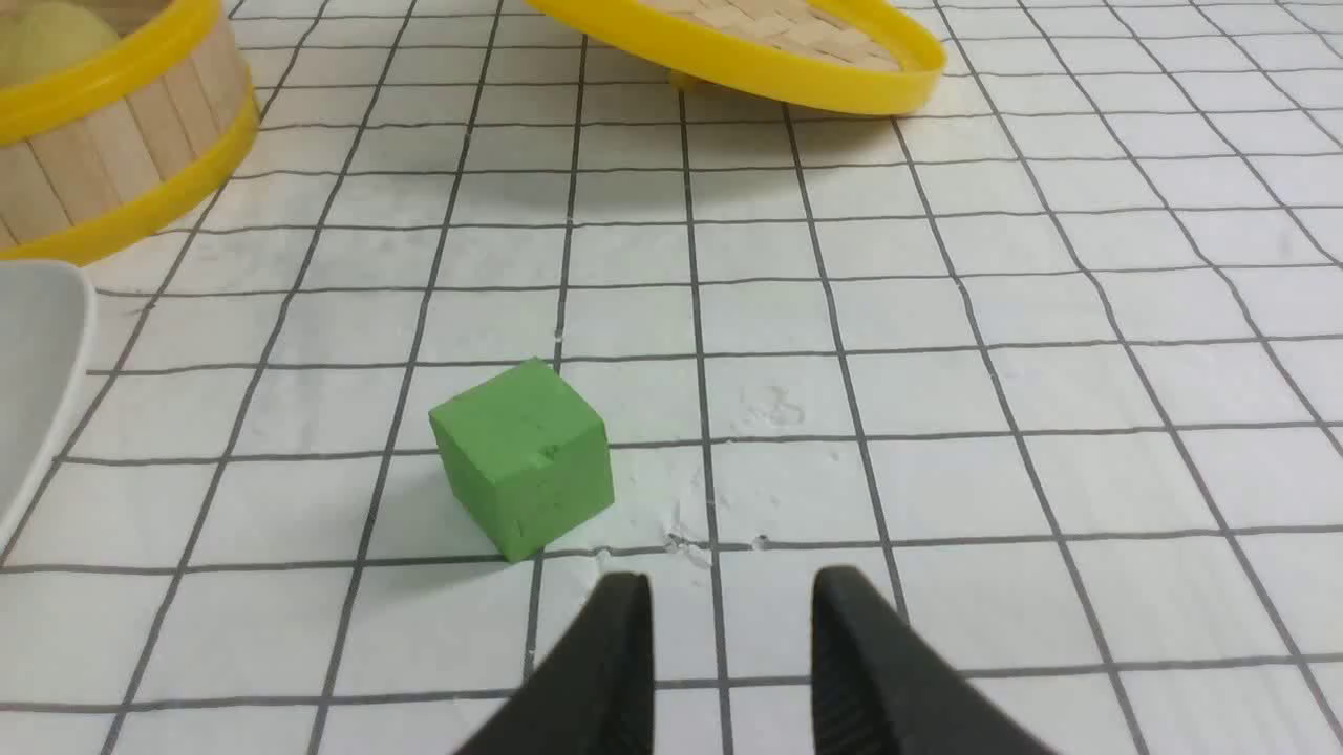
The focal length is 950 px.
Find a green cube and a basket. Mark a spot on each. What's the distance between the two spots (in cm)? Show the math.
Green cube: at (521, 457), depth ≈ 23.9 cm
Basket: at (115, 137), depth ≈ 34.8 cm
Difference across the image ≈ 20.0 cm
Depth difference = 34.8 - 23.9 = 10.9 cm
Distance = sqrt(difference across the image^2 + depth difference^2) = sqrt(20.0^2 + 10.9^2) = 22.8 cm
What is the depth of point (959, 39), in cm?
49.3
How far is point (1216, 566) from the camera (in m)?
0.256
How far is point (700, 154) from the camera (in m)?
0.413
